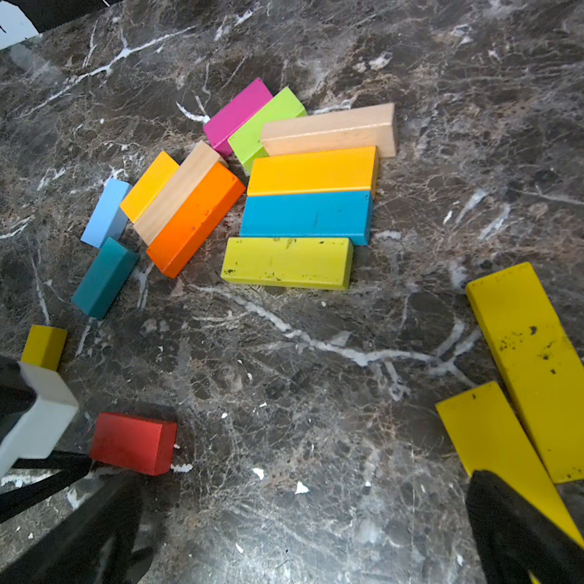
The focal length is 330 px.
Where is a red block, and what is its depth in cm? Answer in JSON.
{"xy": [134, 443], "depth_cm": 22.0}
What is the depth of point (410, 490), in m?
0.170
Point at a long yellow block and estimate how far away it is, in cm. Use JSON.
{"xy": [556, 400], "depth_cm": 14.6}
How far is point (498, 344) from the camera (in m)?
0.159
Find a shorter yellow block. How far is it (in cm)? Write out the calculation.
Position in the image: (46, 339)
Endpoints: (26, 340), (62, 351)
Apparent size = sqrt((62 - 26)^2 + (351 - 340)^2) = 38 px
Physical size ≈ 3.3 cm
Distance = focal length * physical size / apparent size = 330 * 3.3 / 38 = 28.7 cm
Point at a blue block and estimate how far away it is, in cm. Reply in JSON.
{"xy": [316, 213], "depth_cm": 21.4}
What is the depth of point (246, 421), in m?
0.212
